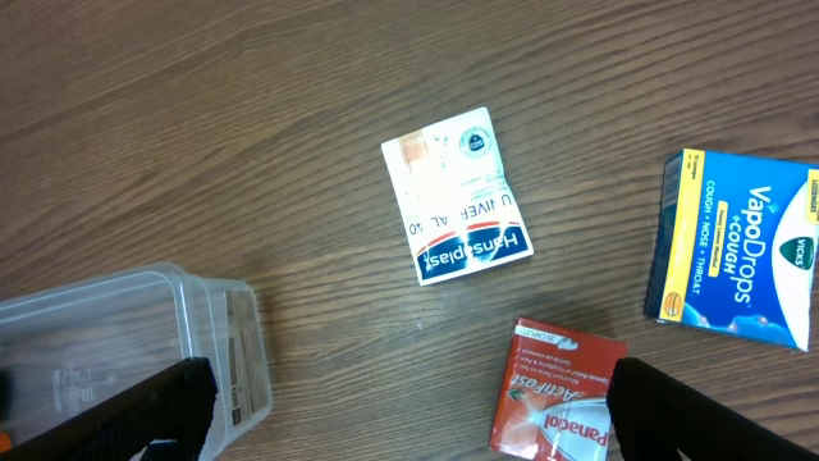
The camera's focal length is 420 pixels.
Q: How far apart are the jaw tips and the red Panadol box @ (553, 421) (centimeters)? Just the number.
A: 20.9
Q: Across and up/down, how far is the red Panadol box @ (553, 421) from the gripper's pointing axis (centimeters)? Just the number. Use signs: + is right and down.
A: 9.2, 14.8
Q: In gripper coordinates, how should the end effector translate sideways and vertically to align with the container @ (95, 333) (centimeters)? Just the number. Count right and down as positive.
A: -28.2, 16.9
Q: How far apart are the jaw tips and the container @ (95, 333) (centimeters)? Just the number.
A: 39.9
